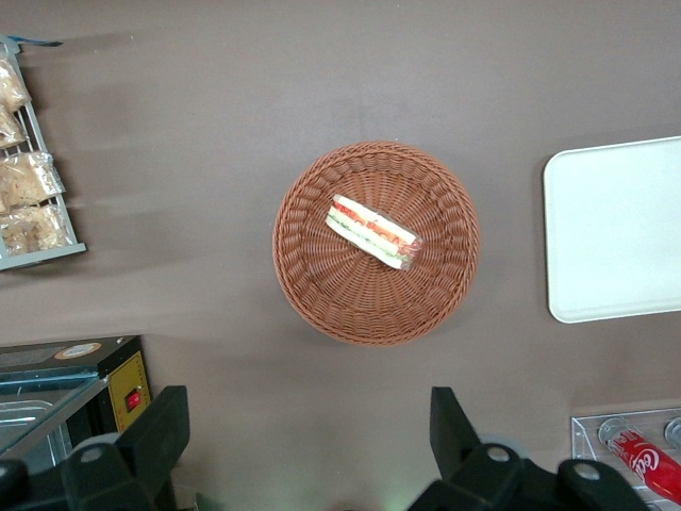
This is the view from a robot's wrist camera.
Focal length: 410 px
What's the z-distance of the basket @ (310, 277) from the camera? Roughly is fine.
About 63 cm.
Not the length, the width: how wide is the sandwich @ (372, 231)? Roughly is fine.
About 5 cm.
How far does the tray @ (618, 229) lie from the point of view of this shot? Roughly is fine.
About 62 cm.
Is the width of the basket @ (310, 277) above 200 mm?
Yes.
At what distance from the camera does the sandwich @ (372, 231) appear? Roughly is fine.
About 53 cm.
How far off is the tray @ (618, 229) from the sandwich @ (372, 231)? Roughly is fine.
About 39 cm.
